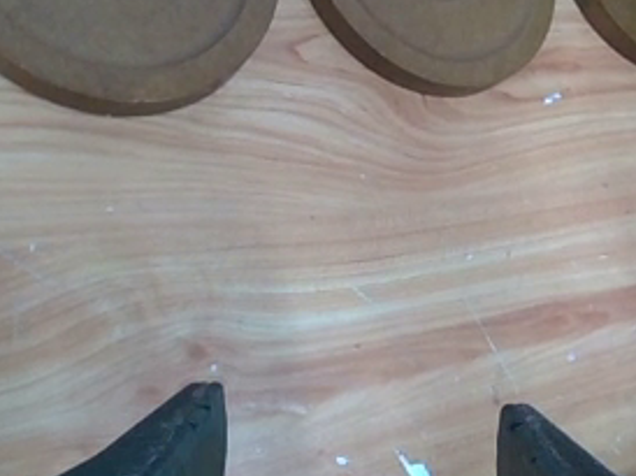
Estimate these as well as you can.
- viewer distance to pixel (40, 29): 26.6 cm
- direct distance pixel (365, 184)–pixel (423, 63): 4.9 cm
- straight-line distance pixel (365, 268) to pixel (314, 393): 4.7 cm
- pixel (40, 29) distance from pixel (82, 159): 3.8 cm
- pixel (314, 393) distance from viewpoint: 28.7 cm
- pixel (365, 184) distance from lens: 31.3 cm
